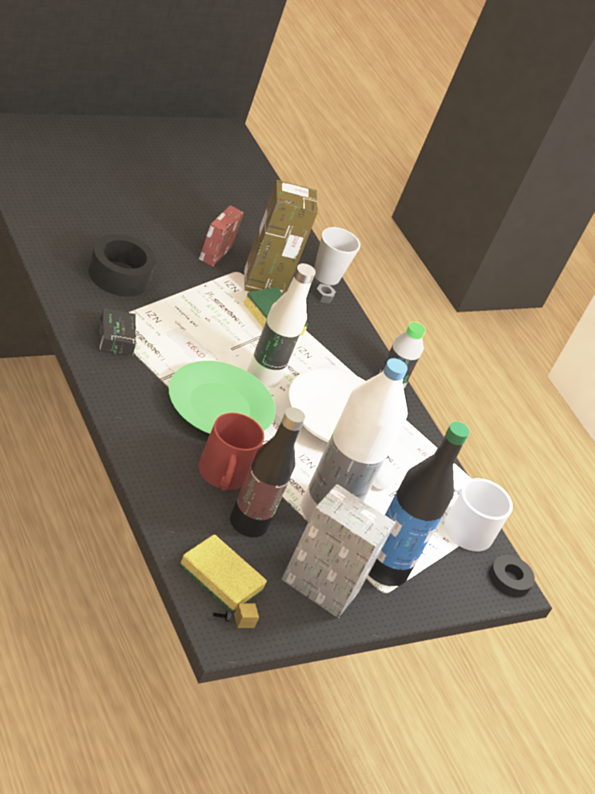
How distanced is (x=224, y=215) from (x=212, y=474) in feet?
1.935

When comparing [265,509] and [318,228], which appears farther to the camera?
[318,228]

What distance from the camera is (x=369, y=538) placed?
2023 mm

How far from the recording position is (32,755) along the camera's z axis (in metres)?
2.553

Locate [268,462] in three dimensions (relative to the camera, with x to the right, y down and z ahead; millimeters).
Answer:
(-41, 93, 2087)

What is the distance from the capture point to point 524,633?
10.286 feet

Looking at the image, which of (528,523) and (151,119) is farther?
(528,523)

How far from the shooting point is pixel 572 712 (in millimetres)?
3014

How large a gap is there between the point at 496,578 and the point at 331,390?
1.428 ft

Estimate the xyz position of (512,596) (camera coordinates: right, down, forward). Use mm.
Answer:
(332, 308, 2260)

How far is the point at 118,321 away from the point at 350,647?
0.677 meters

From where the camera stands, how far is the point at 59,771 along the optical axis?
8.357ft

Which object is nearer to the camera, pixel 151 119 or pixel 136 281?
pixel 136 281

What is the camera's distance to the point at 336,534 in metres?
2.040

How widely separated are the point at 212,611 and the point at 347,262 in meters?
0.846

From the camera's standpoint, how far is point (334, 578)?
208.3 centimetres

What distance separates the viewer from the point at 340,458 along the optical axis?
214.6cm
